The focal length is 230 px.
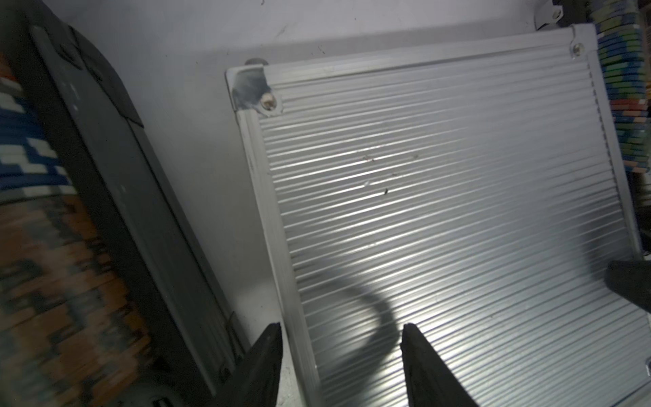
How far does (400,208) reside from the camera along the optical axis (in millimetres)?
102

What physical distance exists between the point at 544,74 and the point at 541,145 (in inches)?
1.48

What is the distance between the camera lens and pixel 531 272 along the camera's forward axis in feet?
0.38

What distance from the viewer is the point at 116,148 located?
0.10 m

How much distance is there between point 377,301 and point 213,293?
0.09m

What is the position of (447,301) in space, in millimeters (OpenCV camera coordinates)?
(53, 42, 104)

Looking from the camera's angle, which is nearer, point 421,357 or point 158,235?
point 421,357

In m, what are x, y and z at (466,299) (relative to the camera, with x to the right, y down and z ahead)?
(0.063, 0.042, 0.106)

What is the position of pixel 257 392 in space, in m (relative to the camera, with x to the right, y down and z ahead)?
(-0.022, 0.053, 0.068)

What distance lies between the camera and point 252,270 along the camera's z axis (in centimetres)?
14.1

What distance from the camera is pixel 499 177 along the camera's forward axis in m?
0.11

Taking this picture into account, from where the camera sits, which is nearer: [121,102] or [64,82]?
[64,82]

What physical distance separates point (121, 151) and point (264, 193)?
69 millimetres

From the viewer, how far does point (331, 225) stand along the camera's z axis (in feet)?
0.31

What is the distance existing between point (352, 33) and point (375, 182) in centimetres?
11.9

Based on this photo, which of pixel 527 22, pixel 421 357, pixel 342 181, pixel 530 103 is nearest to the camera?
pixel 421 357

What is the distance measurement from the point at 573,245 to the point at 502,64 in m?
0.10

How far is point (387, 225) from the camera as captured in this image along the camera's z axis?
10.0 cm

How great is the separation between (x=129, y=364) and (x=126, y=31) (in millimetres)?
160

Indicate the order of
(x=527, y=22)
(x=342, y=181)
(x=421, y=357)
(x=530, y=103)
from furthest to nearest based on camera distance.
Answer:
(x=527, y=22), (x=530, y=103), (x=342, y=181), (x=421, y=357)

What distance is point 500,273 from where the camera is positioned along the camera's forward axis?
0.11 m

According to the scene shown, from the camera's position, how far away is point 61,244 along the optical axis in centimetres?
7.4
